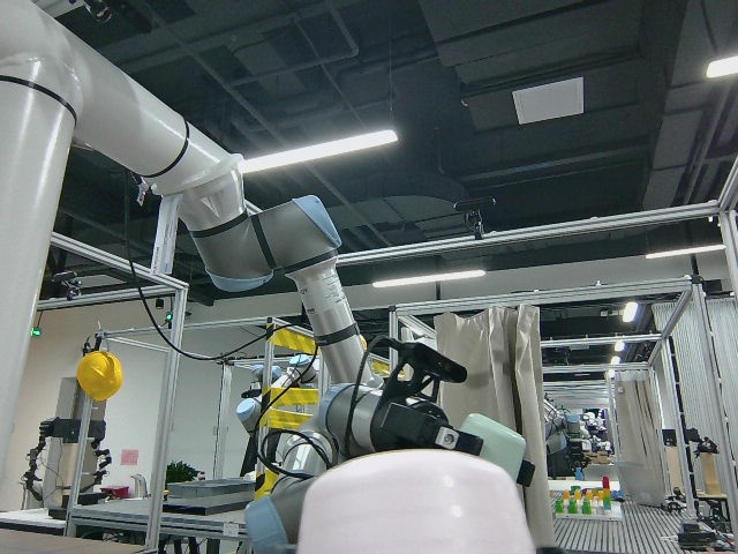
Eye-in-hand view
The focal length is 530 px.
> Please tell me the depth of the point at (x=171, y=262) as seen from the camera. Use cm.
89.8
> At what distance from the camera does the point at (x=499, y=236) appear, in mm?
1569
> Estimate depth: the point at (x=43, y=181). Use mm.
632
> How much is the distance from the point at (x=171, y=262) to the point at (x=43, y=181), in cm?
28.5
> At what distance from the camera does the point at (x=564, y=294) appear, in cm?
206.5
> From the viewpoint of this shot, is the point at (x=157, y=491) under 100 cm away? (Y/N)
N.
